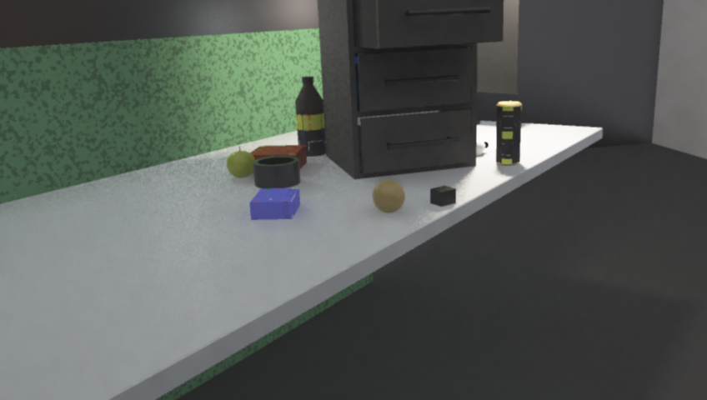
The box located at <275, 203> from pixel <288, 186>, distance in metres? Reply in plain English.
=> approx 0.22 metres
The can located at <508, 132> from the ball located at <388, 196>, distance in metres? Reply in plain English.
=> approx 0.43 metres
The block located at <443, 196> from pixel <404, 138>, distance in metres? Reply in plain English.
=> approx 0.25 metres
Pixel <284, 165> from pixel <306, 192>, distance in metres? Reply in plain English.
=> approx 0.08 metres
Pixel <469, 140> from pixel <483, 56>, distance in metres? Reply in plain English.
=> approx 0.52 metres
